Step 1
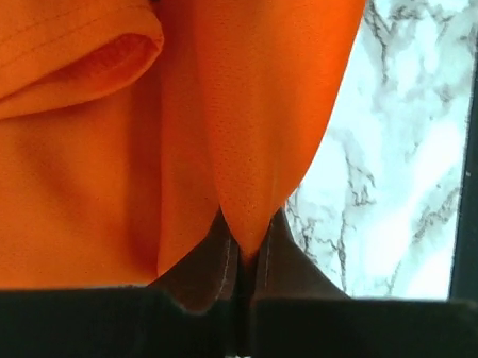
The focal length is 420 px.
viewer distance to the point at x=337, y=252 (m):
0.210
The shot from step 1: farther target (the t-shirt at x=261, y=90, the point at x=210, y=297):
t-shirt at x=261, y=90
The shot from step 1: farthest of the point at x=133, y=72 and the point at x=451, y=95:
point at x=451, y=95
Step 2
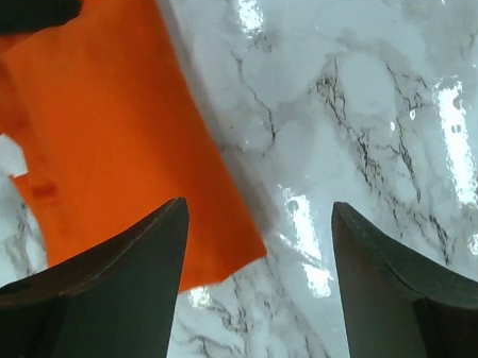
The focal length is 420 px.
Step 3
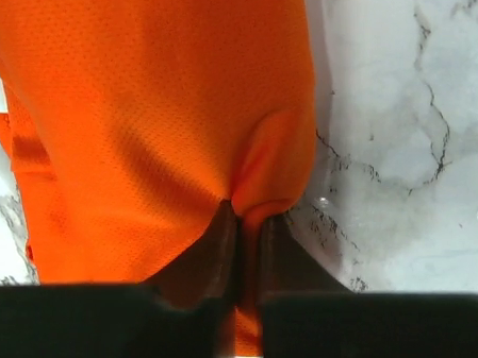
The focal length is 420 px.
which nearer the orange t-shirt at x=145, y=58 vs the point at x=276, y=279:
point at x=276, y=279
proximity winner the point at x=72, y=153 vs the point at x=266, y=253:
point at x=266, y=253
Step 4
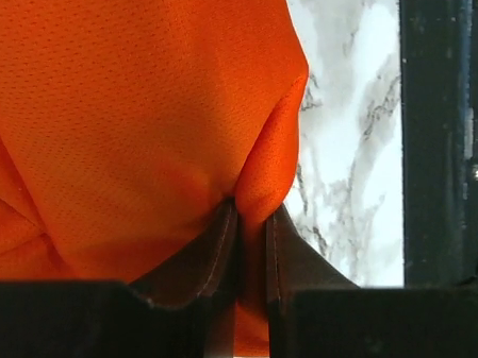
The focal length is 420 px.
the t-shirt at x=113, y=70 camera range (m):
0.106
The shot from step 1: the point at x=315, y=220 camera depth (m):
0.201
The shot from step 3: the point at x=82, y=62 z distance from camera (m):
0.116
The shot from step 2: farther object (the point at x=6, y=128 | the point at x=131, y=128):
point at x=6, y=128
